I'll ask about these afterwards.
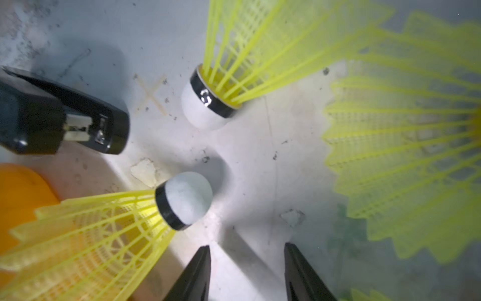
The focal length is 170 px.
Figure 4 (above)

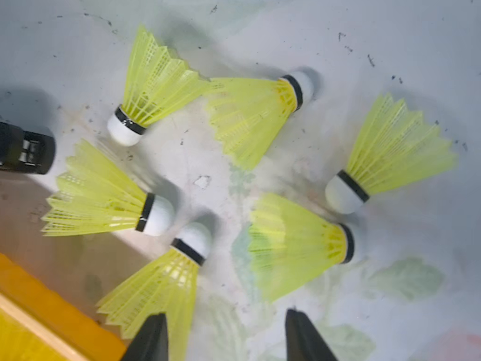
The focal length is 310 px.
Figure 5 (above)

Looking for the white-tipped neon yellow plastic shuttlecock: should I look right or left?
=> Left.
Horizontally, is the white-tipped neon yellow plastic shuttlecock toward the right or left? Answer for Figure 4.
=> Right.
